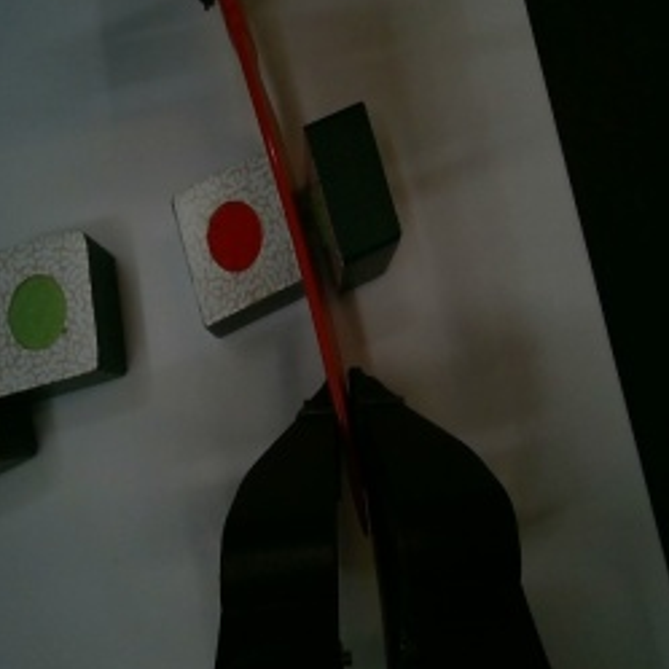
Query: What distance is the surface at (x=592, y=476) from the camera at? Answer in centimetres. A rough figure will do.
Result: Looks like 14 centimetres.
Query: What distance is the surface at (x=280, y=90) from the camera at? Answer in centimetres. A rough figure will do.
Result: Looks like 16 centimetres.
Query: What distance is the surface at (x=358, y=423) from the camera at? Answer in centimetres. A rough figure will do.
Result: Looks like 11 centimetres.
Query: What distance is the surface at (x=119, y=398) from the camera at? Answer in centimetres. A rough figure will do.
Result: Looks like 14 centimetres.
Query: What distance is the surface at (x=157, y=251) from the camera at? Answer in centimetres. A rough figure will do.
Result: Looks like 15 centimetres.
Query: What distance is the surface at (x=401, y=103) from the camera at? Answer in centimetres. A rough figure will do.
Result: Looks like 16 centimetres.
